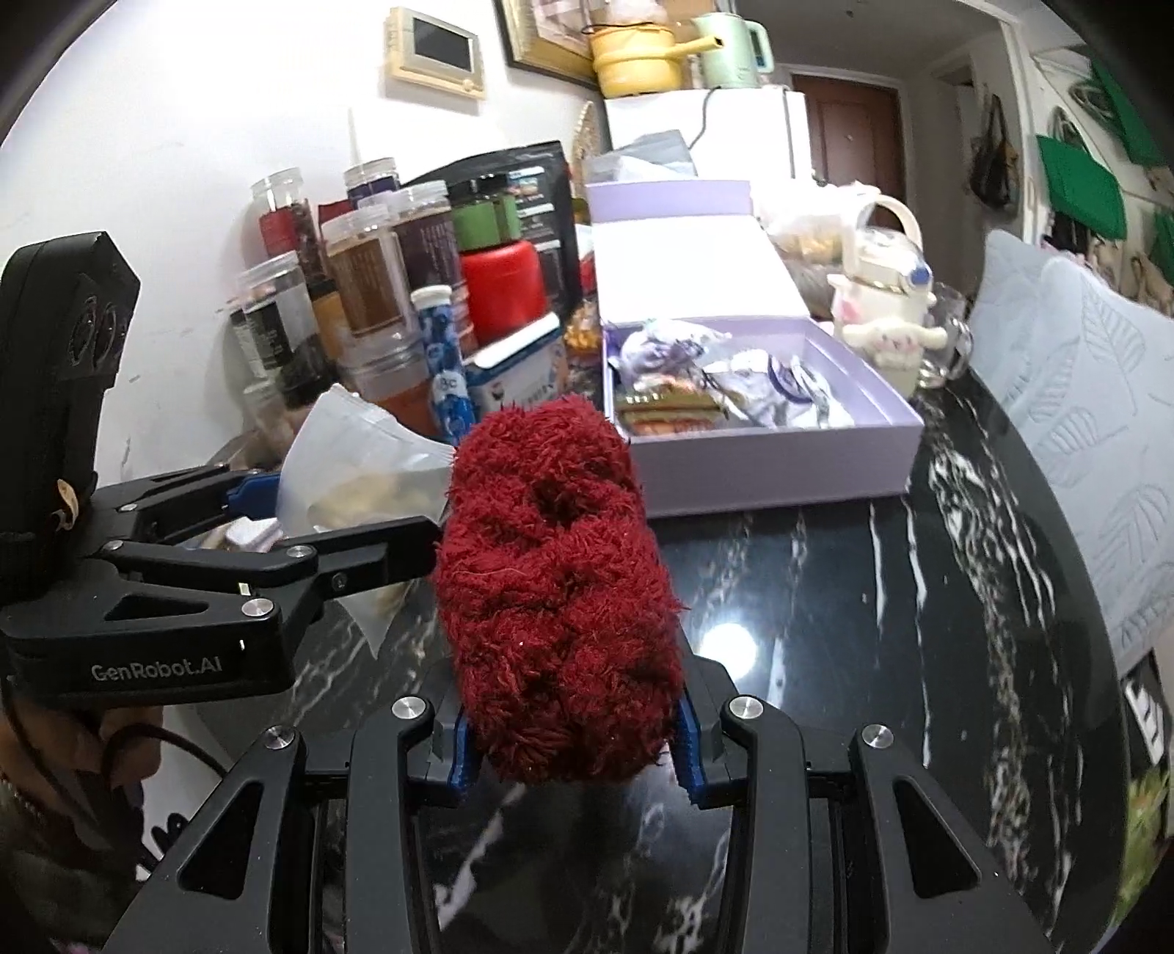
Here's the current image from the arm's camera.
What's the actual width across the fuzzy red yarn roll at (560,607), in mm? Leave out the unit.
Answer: 42
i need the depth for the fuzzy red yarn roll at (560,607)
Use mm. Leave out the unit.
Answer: 78
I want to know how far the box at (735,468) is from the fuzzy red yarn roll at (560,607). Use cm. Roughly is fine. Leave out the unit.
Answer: 22
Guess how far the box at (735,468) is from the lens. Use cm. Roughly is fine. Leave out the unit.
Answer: 27
